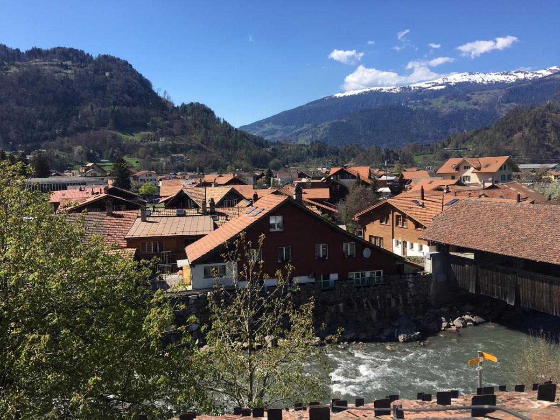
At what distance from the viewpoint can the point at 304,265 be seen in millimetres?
28797

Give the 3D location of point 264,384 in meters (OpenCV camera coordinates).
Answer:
(-0.44, 5.12, 12.16)

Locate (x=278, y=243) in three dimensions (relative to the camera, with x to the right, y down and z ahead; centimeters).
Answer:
(-11, 230, 2820)

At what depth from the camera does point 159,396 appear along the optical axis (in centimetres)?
1077

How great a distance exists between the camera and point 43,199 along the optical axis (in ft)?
41.8

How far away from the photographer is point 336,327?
27.6 metres

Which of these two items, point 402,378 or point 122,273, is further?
point 402,378

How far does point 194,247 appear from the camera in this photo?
28859mm

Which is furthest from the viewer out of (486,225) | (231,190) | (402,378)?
(231,190)

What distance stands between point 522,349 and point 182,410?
2066cm

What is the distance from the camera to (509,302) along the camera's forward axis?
2531 centimetres

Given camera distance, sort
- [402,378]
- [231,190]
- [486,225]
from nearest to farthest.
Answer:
[402,378] < [486,225] < [231,190]

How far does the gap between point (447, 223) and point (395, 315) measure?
7.54 meters

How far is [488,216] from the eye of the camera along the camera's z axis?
2783cm

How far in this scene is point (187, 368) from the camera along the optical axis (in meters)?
11.4

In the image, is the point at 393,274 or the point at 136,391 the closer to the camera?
the point at 136,391

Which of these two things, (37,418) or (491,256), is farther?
(491,256)

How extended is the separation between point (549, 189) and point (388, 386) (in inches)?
2203

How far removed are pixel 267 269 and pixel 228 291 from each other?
119 inches

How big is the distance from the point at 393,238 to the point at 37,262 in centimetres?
3391

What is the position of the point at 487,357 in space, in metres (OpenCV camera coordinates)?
(6.55, 4.65, 13.12)

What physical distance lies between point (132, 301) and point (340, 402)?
6.69 m

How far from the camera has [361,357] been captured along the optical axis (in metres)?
24.0
